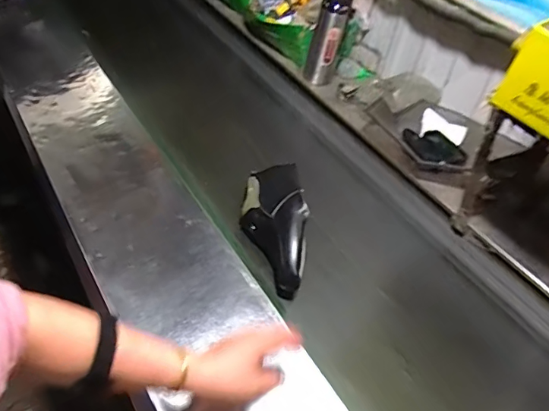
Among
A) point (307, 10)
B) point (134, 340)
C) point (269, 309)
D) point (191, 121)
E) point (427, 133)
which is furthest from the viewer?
point (191, 121)

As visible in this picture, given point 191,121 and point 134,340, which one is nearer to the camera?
point 134,340

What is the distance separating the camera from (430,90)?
3.895 feet

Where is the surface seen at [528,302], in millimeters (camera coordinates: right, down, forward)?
(437, 171, 855)

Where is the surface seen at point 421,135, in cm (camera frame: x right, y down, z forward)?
(34.5, -16.3, 118.3)

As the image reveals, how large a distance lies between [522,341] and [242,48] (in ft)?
3.752

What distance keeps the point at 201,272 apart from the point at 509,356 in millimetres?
534

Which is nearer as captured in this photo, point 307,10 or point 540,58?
point 540,58

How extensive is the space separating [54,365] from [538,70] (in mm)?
725

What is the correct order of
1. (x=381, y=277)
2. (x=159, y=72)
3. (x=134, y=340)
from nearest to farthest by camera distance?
(x=134, y=340)
(x=381, y=277)
(x=159, y=72)

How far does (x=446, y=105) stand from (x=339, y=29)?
33.0 centimetres

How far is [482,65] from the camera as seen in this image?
1154 mm

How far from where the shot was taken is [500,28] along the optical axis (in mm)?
1060

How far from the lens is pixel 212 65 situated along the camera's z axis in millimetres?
1597

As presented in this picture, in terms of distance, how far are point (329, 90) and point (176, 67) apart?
533mm

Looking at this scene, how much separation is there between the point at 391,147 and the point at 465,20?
302 mm

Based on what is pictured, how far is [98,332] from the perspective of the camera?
440mm

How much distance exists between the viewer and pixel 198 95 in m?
1.747

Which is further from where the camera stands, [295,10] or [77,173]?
[295,10]

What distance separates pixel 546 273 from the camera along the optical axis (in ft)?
2.998

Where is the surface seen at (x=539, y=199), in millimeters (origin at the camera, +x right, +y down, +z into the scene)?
(532, -8, 1019)

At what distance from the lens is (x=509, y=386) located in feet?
2.623

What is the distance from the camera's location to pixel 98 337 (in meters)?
0.438
